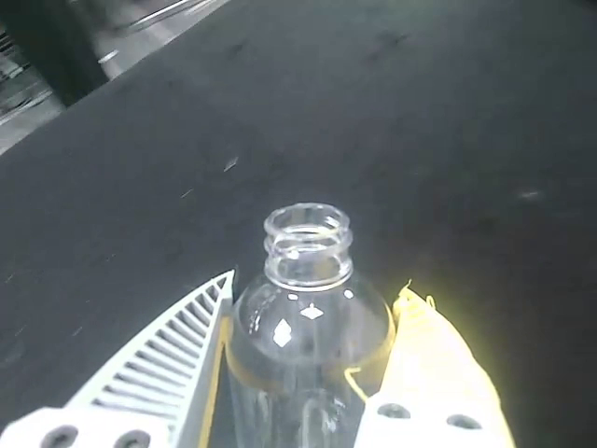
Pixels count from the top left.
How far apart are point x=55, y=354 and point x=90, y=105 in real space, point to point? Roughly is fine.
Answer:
Point x=55, y=354 and point x=90, y=105 sit about 23 cm from each other.
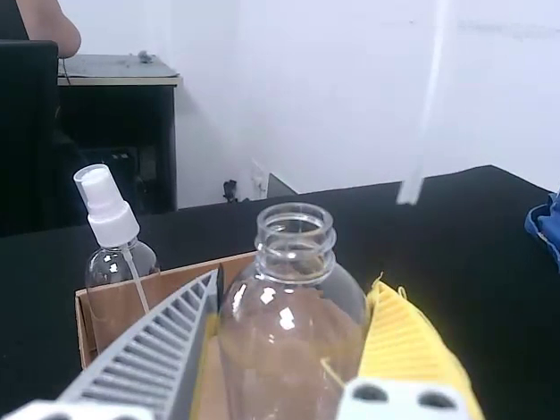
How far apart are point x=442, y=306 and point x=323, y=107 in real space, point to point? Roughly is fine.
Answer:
Point x=442, y=306 and point x=323, y=107 sit about 97 cm from each other.
